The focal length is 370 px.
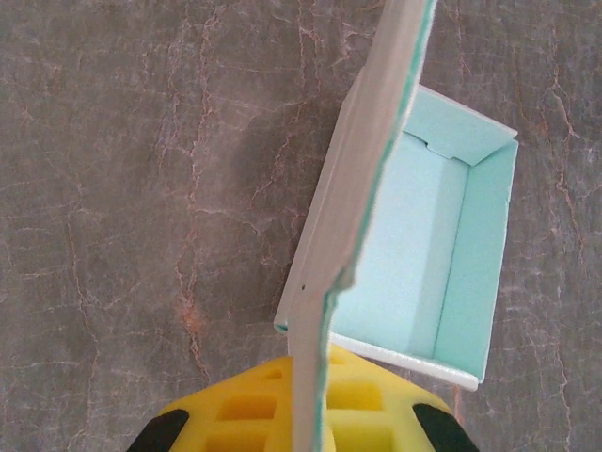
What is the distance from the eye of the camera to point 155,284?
20.4 cm

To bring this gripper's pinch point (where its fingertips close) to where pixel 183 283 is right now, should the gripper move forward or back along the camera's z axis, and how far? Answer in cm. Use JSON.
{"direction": "forward", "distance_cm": 11.3}

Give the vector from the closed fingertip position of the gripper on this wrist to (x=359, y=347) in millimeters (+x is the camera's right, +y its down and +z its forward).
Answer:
(31, 26, 93)

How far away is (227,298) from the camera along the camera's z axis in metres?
0.211

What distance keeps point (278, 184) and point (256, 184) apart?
0.046 ft

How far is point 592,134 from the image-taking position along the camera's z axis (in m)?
0.290

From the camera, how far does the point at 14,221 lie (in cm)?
19.2

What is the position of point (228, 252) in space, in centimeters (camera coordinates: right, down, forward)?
(-4.0, 1.5, 21.5)

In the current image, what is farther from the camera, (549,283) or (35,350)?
(549,283)

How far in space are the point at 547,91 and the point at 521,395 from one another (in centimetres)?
22.6

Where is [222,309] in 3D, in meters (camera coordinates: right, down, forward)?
(-0.042, 0.047, 0.210)

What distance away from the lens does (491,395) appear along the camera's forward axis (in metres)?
0.239

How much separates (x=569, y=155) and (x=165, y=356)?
31.9 centimetres

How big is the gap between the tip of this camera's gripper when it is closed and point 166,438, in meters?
0.043

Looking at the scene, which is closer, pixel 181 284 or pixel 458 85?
pixel 181 284

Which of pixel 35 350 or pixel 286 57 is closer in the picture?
pixel 35 350

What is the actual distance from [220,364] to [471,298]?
150 millimetres

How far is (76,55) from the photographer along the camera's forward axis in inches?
8.32

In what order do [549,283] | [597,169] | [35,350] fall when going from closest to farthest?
1. [35,350]
2. [549,283]
3. [597,169]

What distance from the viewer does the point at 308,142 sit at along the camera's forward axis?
0.773 ft

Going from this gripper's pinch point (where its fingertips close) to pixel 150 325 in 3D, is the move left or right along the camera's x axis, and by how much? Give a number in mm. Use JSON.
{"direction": "left", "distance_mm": 80}

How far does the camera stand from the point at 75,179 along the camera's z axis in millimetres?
202

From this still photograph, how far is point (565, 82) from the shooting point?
292 millimetres

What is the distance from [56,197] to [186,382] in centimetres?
12.3

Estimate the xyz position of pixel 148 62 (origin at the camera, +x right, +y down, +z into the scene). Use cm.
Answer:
(-8.9, -9.8, 22.0)

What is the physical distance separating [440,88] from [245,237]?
177mm

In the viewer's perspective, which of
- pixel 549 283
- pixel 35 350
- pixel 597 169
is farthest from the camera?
pixel 597 169
